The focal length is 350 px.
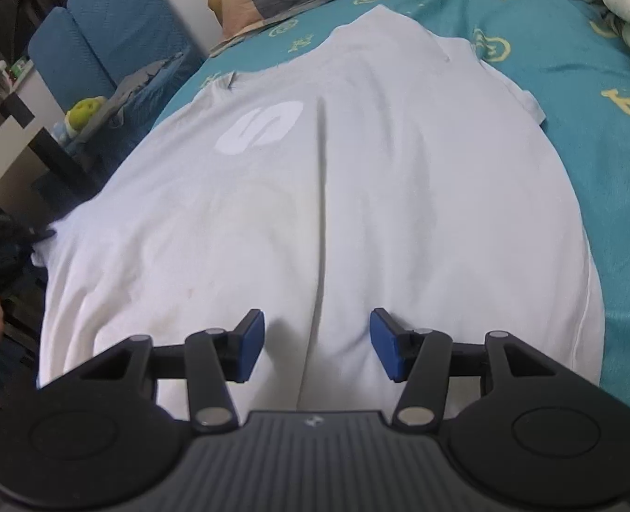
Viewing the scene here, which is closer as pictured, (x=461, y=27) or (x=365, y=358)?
(x=365, y=358)

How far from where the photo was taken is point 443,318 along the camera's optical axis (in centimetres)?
15.2

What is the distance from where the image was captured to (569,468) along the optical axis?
1.48 inches

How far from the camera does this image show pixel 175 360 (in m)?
0.083

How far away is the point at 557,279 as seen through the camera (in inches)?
5.14

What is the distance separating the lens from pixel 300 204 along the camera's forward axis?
0.234m

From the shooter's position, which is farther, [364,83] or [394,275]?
[364,83]

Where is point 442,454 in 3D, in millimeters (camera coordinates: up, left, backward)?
(-34, -21, -49)

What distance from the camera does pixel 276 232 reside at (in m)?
0.225

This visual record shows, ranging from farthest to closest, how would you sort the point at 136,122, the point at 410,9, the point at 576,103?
the point at 136,122 > the point at 410,9 > the point at 576,103

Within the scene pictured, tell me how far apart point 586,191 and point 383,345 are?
0.192 meters

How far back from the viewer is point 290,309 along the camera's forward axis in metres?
0.184

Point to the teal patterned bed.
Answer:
[608,142]

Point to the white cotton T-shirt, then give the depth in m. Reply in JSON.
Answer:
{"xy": [334, 206], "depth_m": 0.222}

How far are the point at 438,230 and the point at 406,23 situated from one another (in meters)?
0.278

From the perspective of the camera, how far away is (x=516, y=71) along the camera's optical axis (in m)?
0.281

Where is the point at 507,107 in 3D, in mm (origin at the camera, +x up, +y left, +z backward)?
(101, -134, -196)

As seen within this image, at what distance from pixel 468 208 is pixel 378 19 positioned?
11.56 inches

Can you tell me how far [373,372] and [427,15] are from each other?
0.518 m
